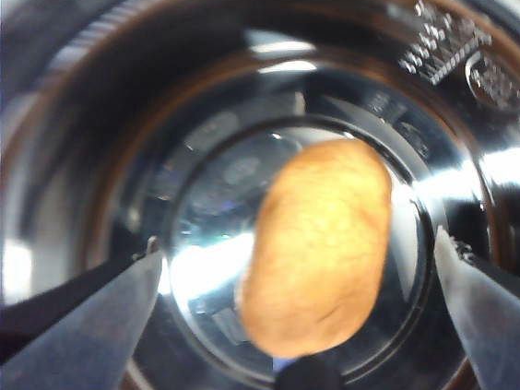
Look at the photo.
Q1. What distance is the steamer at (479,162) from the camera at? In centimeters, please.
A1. about 18cm

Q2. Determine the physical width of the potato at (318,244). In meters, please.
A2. about 0.05m

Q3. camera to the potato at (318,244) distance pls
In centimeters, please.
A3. about 14cm

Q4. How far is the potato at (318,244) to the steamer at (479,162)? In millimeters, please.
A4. about 85mm

